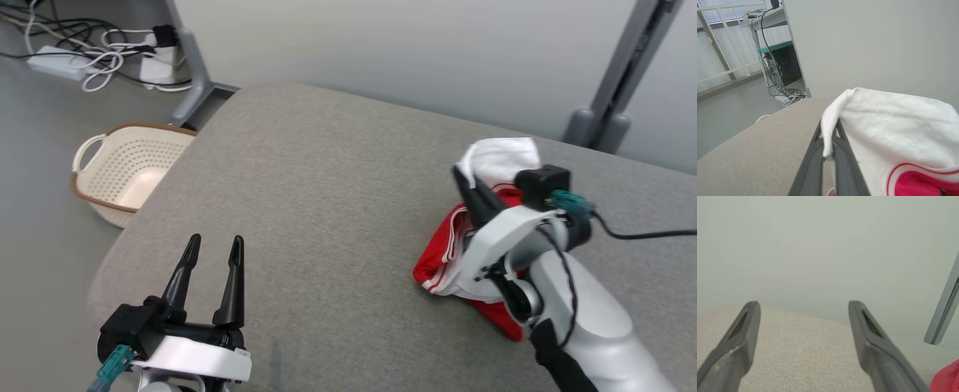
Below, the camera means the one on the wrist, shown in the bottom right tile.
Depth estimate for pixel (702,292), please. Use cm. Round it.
82

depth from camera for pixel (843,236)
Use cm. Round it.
72

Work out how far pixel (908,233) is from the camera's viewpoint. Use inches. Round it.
28

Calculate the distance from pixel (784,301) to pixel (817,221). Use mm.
305

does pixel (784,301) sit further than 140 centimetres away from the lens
Nope

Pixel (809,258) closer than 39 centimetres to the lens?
Nope

